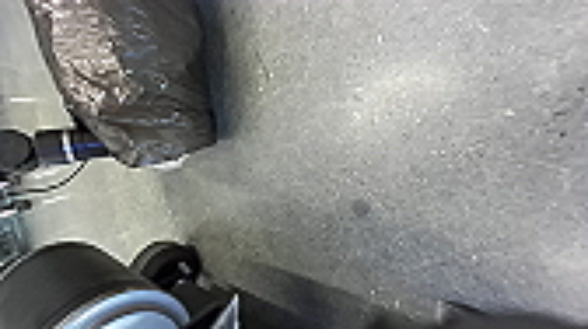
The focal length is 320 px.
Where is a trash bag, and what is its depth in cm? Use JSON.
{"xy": [120, 43], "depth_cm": 37.4}
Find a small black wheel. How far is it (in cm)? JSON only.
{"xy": [169, 264], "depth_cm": 61.5}
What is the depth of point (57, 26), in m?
0.37
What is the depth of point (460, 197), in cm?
30.3
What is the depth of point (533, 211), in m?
0.27
